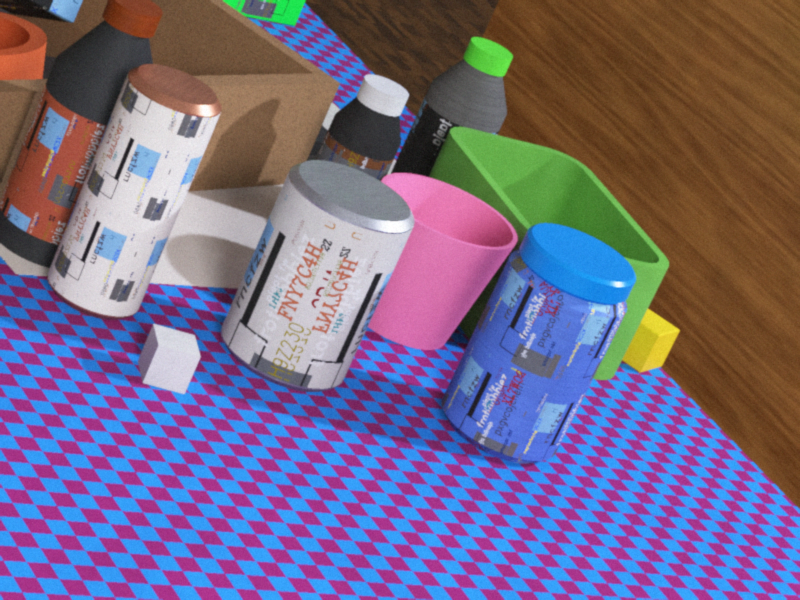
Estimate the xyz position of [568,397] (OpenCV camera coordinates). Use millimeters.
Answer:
(94, 54, 1490)

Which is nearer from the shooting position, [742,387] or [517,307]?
[517,307]

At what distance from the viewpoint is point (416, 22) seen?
5563 mm

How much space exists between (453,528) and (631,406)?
10.85 inches

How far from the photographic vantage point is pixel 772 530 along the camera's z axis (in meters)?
1.569

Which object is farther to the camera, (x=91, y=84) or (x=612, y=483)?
(x=612, y=483)

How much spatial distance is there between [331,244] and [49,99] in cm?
17.5

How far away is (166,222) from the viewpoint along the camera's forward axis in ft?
4.712

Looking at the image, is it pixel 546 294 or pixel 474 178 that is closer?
pixel 546 294

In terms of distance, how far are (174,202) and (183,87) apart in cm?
6.2

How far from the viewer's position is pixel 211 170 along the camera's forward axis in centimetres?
167.0

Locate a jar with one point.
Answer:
[538,344]

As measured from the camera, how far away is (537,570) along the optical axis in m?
1.400

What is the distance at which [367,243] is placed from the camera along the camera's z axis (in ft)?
4.710

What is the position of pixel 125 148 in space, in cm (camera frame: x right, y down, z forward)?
(-14.5, -8.0, 141.2)

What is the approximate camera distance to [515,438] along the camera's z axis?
1492 mm

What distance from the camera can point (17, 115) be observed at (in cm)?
149.7

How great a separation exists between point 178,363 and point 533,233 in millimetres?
216
